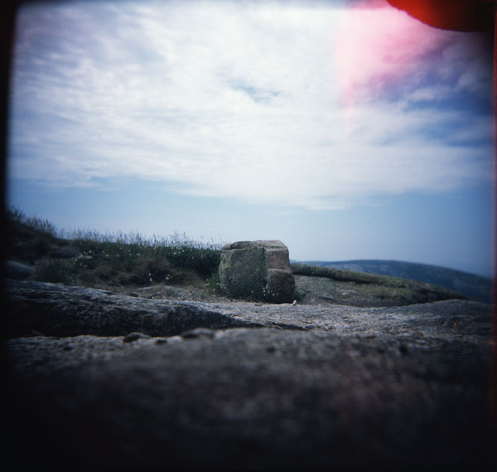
What's the depth to the stone block? Use a full sentence. -> From the viewpoint of this photo, the stone block is 3.80 m away.
With the gripper opened to 1.8 m, will the stone block fit between the fingers? Answer yes or no. -> yes
